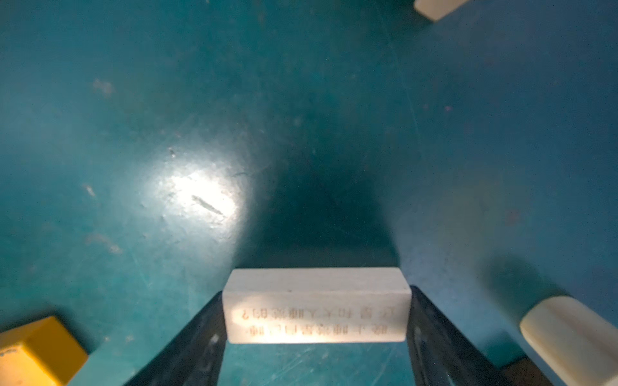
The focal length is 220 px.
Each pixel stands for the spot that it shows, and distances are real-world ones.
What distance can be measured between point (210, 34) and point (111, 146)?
0.182 ft

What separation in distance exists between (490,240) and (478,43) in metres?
0.075

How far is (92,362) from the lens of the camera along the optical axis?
0.375 feet

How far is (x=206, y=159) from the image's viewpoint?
3.33 inches

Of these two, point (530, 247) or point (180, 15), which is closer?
point (180, 15)

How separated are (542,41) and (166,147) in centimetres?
13.9

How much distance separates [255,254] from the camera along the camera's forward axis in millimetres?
97

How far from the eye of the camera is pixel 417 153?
0.084 meters

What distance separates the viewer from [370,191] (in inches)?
3.50

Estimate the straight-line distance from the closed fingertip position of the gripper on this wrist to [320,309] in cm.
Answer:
1.7

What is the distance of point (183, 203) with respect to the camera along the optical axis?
0.090m

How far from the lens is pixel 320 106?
80 millimetres

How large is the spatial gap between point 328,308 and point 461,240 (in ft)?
0.213

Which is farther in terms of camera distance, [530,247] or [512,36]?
[530,247]

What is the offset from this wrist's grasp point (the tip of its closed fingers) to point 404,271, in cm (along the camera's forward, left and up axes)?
(0.5, -4.4, 1.0)

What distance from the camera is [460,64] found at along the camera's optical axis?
76mm

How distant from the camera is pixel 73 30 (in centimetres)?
7.2

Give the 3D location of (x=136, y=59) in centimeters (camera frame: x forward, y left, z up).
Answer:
(7.5, 6.0, 3.8)

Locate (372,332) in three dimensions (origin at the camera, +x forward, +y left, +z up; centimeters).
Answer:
(8.1, -2.3, -5.5)

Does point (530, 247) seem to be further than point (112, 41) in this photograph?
Yes

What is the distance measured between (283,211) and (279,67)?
0.052m

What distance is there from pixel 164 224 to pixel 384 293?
9.3 cm

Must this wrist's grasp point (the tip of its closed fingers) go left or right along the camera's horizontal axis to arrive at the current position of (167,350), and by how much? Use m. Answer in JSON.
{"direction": "left", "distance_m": 0.041}

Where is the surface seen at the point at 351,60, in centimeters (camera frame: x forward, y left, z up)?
(7.5, -1.4, 3.8)

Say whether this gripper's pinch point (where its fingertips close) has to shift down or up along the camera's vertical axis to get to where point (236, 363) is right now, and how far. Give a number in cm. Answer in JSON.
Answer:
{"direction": "down", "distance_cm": 4.3}
